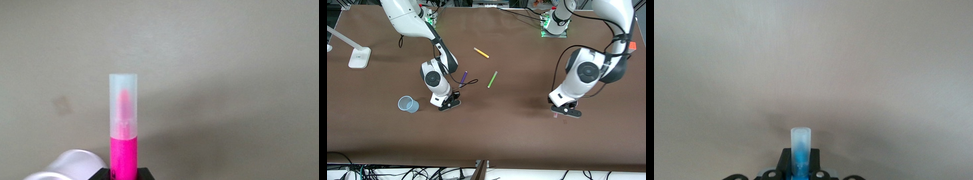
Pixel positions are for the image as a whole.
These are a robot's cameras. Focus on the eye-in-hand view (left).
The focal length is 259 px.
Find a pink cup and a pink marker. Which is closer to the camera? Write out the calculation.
Pink cup: pixel (61, 176), depth ≈ 30.6 cm
Pink marker: pixel (123, 150), depth ≈ 14.0 cm
Depths: 14.0 < 30.6
Closer: pink marker
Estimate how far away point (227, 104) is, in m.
0.355
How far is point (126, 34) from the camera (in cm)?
36.7
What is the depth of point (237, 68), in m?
0.350
